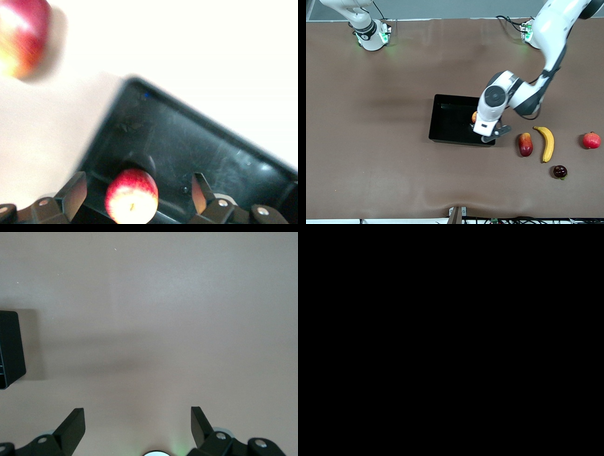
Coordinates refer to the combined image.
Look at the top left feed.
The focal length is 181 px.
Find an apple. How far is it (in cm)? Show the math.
Location: (132, 196)
Edge pixels: (105, 196), (158, 196)
Span in pixels = 158 − 105 = 53 px
Physical span ≈ 7.2 cm
Distance from the camera = focal length × physical span / span in pixels = 181 × 7.2 / 53 = 24.6 cm
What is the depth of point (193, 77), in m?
0.277
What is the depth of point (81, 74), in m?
0.278
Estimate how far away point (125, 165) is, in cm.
29.7
